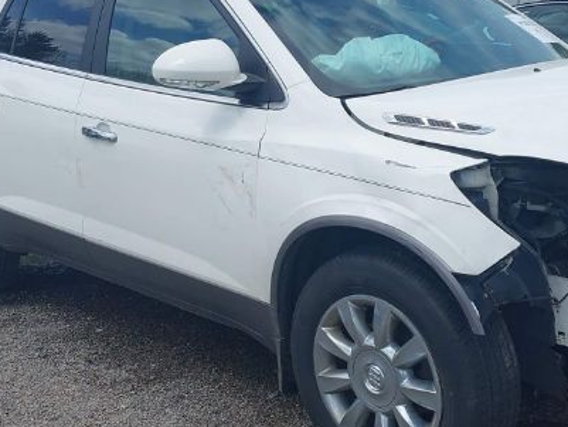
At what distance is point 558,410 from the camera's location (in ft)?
14.1

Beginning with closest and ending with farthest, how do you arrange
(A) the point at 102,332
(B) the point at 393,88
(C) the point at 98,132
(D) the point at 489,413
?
(D) the point at 489,413, (B) the point at 393,88, (C) the point at 98,132, (A) the point at 102,332

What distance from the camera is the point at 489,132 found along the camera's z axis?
3.39 m

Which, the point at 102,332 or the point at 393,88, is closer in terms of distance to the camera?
the point at 393,88

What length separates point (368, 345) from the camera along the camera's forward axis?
3.58 metres

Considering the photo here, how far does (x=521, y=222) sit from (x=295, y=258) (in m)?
0.88

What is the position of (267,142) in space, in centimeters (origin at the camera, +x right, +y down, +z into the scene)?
(-6, -27, 392)

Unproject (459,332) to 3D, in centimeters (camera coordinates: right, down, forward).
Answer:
(56, 38, 329)

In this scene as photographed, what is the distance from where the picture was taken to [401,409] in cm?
352

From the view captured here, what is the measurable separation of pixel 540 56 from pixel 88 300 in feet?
9.76

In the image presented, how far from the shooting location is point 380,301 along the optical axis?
3.51m

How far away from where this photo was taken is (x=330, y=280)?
3663 mm

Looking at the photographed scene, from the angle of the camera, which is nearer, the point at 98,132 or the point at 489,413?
the point at 489,413

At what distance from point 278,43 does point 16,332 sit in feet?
8.04

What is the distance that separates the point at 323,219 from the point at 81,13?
198cm

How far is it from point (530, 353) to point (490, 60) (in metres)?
1.51

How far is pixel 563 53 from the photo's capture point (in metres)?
4.84

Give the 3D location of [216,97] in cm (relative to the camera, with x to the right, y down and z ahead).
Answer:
(-27, -46, 419)

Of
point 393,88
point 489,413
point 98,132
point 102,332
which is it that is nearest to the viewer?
point 489,413

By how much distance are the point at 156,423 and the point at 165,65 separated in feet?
4.99

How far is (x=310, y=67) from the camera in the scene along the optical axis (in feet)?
13.0

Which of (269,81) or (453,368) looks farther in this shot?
(269,81)

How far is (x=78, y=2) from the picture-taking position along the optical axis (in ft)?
16.5
